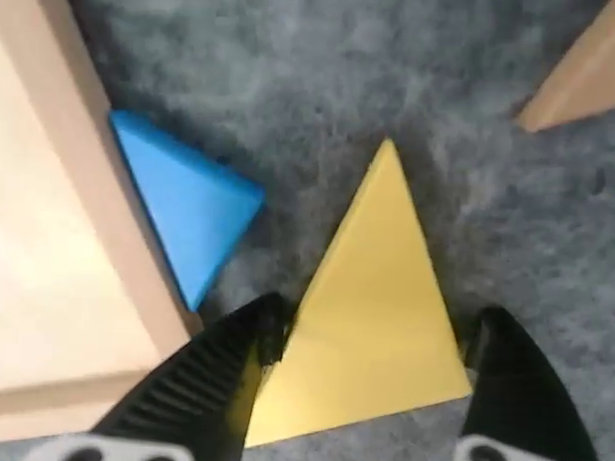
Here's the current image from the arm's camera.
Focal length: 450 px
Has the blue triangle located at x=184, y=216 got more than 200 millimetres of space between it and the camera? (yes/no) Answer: no
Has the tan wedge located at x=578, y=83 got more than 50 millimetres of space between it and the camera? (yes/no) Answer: yes
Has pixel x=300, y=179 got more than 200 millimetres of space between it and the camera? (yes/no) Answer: no
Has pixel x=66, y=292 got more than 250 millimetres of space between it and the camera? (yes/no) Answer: no
